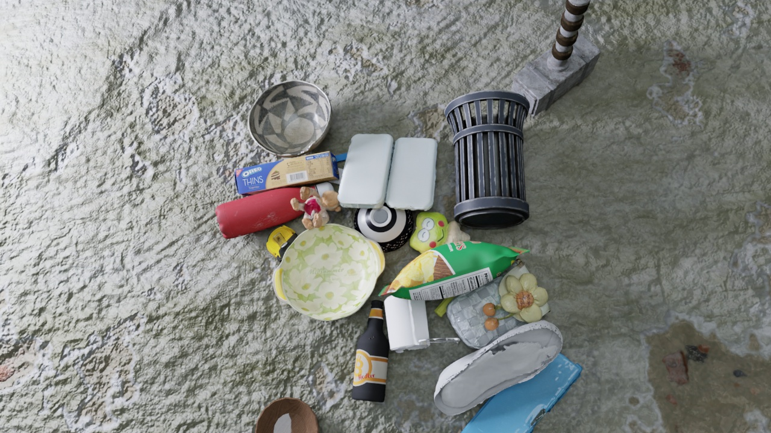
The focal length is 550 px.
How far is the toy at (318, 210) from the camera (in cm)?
107.7
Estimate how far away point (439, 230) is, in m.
1.06
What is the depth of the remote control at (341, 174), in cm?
115.4
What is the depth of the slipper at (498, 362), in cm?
95.1
